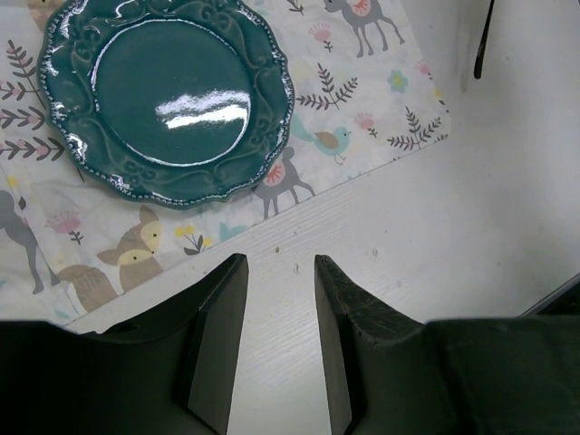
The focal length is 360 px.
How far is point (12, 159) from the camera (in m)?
0.270
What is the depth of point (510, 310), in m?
0.437
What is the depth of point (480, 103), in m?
0.437
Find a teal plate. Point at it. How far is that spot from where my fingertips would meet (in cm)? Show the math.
Where the fingertips would meet: pixel (278, 261), depth ~ 14.9 cm
Teal plate: pixel (169, 92), depth ~ 30.7 cm
Ahead = object depth - fingertip depth = 30.7 - 14.9 = 15.8 cm
Right of the fingertips ~ -10.1 cm
Down from the fingertips ~ -12.9 cm
Straight-line distance = sqrt(ahead**2 + right**2 + down**2) = sqrt(15.8**2 + (-10.1)**2 + (-12.9)**2) = 22.8 cm
